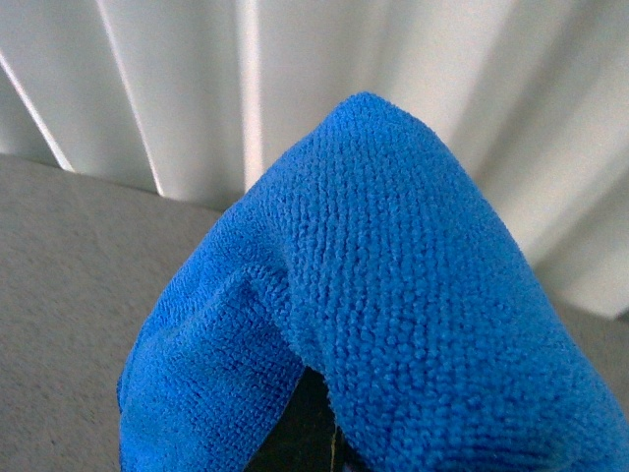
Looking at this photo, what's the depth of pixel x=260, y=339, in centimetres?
~8.8 cm
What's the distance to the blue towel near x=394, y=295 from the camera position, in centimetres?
~6.3 cm
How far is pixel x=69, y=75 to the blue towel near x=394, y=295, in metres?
~0.568 m
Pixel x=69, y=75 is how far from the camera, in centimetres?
~48.2 cm
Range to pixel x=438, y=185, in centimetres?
~7.8 cm
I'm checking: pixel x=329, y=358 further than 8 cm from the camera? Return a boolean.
False
